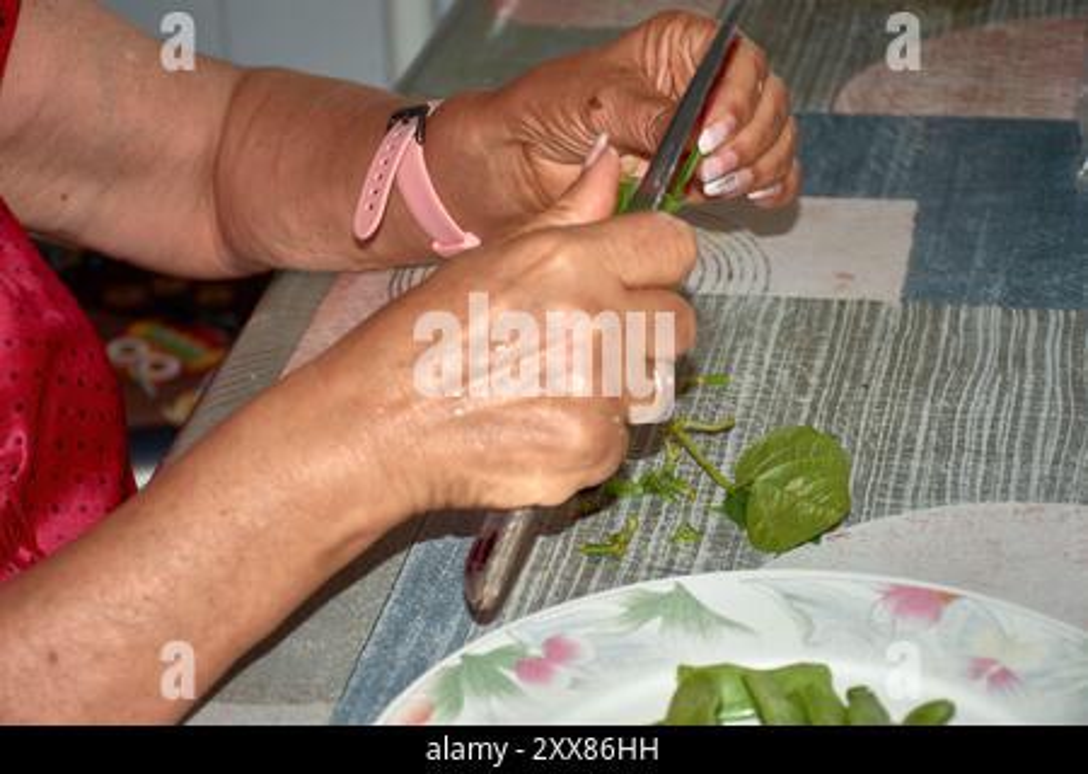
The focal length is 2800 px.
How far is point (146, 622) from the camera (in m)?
0.879
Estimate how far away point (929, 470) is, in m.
0.967
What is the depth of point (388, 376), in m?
0.862
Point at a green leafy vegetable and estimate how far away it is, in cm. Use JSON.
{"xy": [791, 489], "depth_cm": 94.1}
